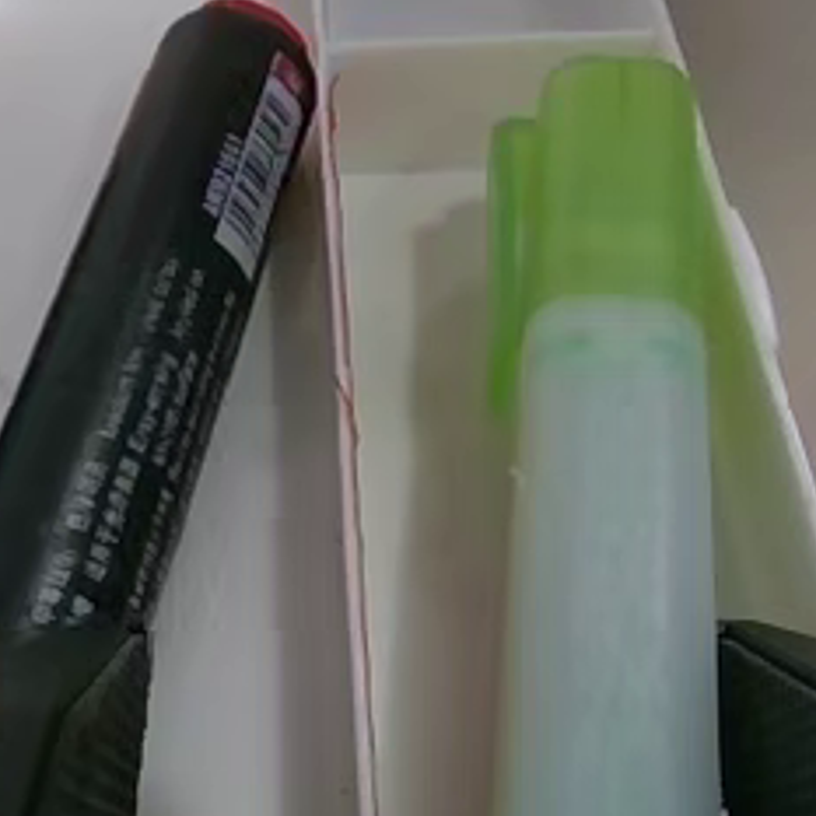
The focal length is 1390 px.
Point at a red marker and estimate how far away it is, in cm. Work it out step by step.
Position in the image: (141, 351)
Edges: (36, 348), (214, 421)
Apparent span = √((214 - 36)² + (421 - 348)²) = 192 px
Actual span ≈ 1.7 cm
Distance from the camera = focal length × actual span / apparent span = 1390 × 1.7 / 192 = 12.3 cm
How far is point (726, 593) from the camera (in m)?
0.11
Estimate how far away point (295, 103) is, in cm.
14.4
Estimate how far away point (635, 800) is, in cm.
8.9
